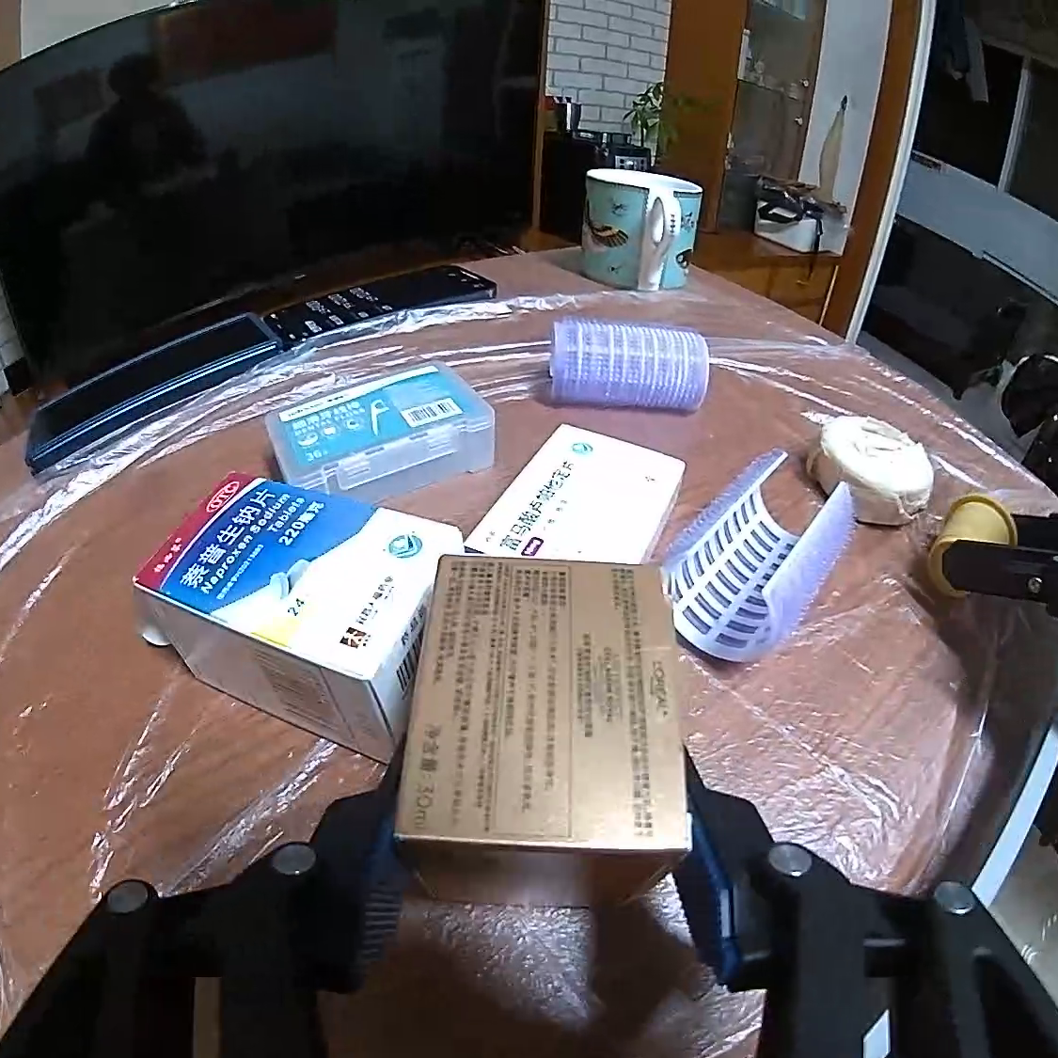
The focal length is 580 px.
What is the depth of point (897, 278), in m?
2.179
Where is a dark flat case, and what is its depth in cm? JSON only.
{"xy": [148, 386], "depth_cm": 24.2}
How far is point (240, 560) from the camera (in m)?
0.126
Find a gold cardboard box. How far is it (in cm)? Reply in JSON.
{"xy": [544, 696], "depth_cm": 9.5}
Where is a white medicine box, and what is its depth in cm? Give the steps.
Pixel: (591, 498)
Edges: (508, 485), (660, 530)
Size in pixels = sqrt((660 - 508)**2 + (530 - 485)**2) = 159 px
Real size ~ 5.2 cm
Distance from the camera = focal length * real size / size in pixels = 580 * 5.2 / 159 = 19.0 cm
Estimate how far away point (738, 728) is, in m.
0.157
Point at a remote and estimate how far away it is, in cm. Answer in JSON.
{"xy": [374, 301], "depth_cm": 31.7}
